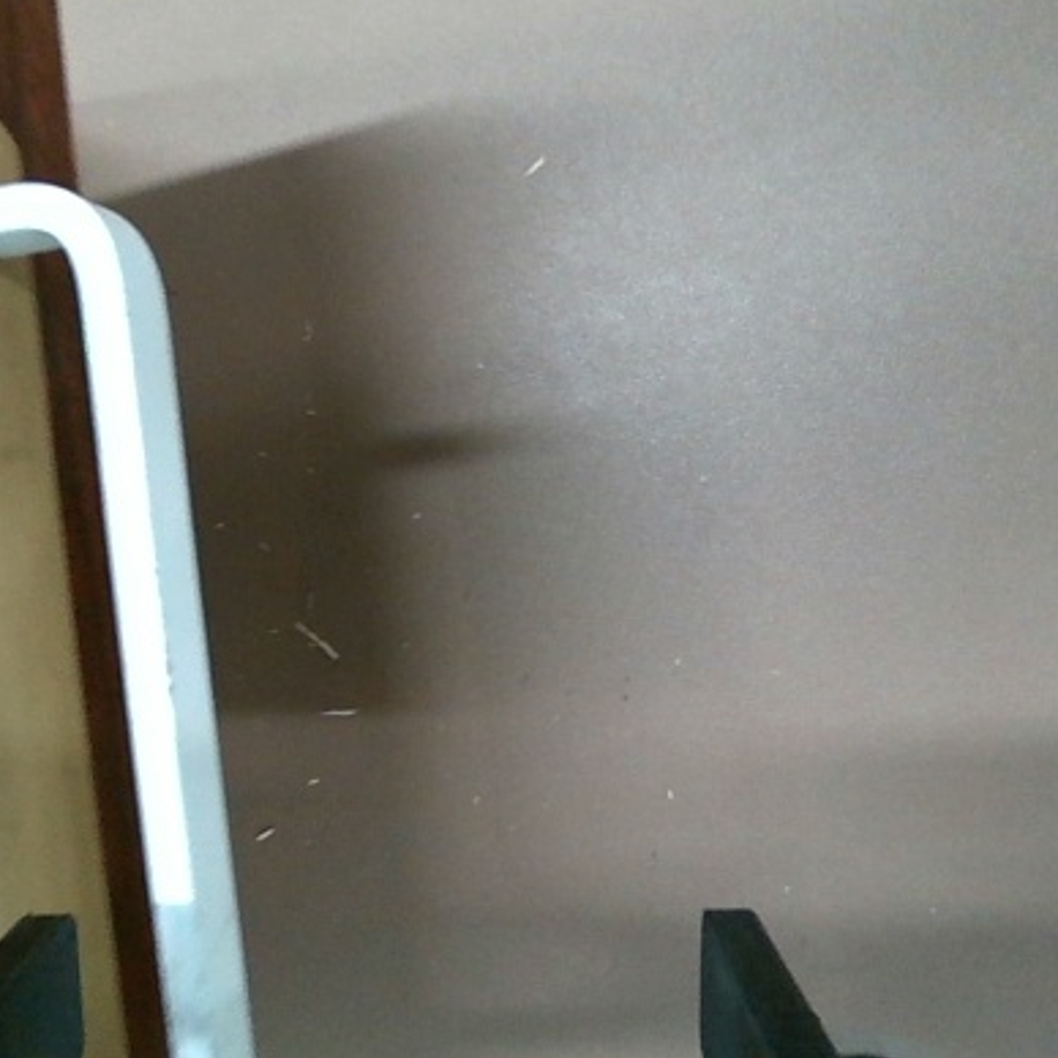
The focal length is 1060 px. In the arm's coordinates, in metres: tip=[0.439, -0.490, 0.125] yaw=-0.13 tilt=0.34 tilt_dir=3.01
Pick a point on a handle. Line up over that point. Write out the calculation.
Handle: at (4, 222)
Spot straight below the gripper: (588, 729)
Gap right in the image ≈ -0.060 m
Gap up in the image ≈ 0.115 m
Image right, in the arm's axes = (cos(yaw), sin(yaw)) = (cos(-0.13), sin(-0.13)) = (0.992, -0.130)
Image up, in the arm's axes = (-sin(yaw), cos(yaw)) = (0.130, 0.992)
Move = gap right * image right + gap up * image up = -0.060 * (0.992, -0.130) + 0.115 * (0.130, 0.992) = (-0.045, 0.122) m
Target = tip + move = (0.439, -0.490) + (-0.045, 0.122) = (0.394, -0.368) m
Distance to move = sqrt((-0.045)^2 + 0.122^2) = 0.130 m
Lined up before moving (within 0.02 m)? 0.130 >= 0.02, so no
